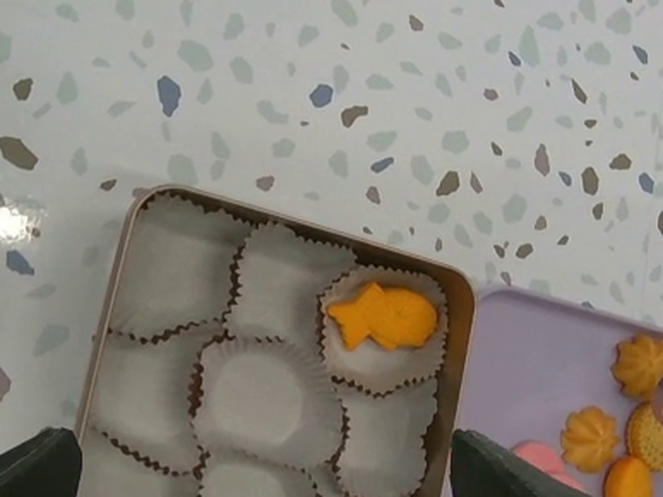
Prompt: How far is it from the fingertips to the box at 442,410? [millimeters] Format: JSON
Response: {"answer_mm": 231}

